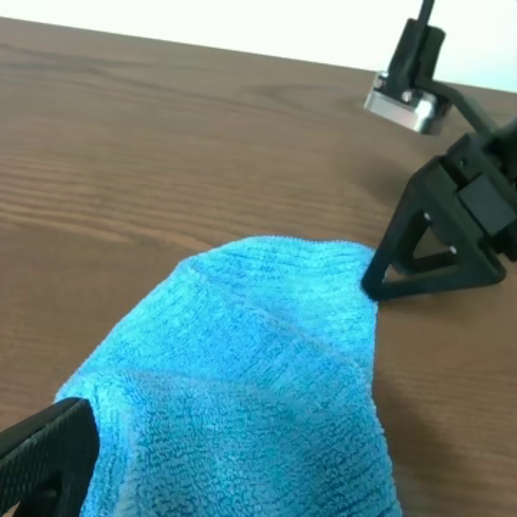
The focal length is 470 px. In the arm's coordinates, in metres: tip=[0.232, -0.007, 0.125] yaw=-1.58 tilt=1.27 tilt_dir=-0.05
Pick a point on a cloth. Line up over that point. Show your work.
Cloth: at (224, 378)
Where the gripper would land: below the image
Gap right in the image ≈ -0.023 m
Gap up in the image ≈ 0.074 m
Image right, in the arm's axes = (cos(yaw), sin(yaw)) = (cos(-1.58), sin(-1.58)) = (-0.009, -1.000)
Image up, in the arm's axes = (-sin(yaw), cos(yaw)) = (1.000, -0.009)
Move = gap right × image right + gap up × image up = -0.023 × (-0.009, -1.000) + 0.074 × (1.000, -0.009) = (0.074, 0.022) m
Target = tip + move = (0.232, -0.007) + (0.074, 0.022) = (0.306, 0.015) m
Distance to move = √(0.074² + 0.022²) = 0.077 m
Lined up before moving (within 0.02 m)? 0.077 ≥ 0.02, so no
